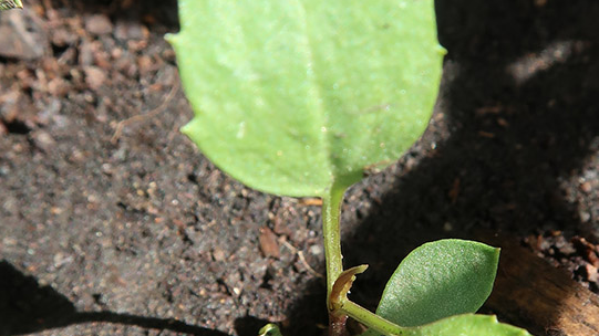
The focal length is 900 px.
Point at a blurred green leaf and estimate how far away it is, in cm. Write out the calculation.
Pixel: (440, 281)
Opposite edges: (378, 310), (499, 254)
Span in pixels = √((499 - 378)² + (310 - 254)²) = 133 px
True span ≈ 1.4 cm
Depth = focal length × true span / span in pixels = 900 × 1.4 / 133 = 9.5 cm
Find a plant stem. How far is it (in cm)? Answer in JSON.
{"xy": [333, 270], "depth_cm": 10.0}
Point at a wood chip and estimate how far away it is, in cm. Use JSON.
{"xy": [570, 321], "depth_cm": 10.6}
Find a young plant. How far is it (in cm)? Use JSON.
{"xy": [316, 128], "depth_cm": 8.6}
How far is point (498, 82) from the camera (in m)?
0.13
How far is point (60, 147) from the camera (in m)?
0.13
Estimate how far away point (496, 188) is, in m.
0.12
